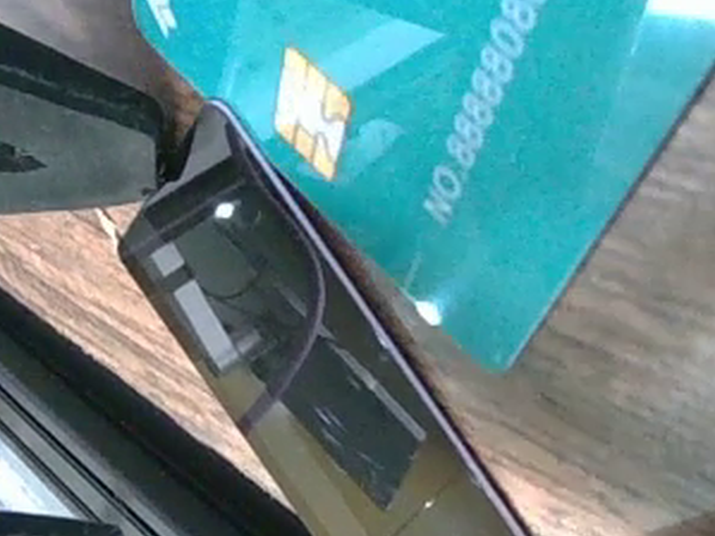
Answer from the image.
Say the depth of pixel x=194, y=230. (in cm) 11.5 centimetres
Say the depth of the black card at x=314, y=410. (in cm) 11.4 centimetres
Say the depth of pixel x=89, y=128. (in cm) 9.9 centimetres
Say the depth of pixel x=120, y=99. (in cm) 9.9 centimetres
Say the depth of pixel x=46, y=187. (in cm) 11.0 centimetres
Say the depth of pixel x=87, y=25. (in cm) 11.0 centimetres
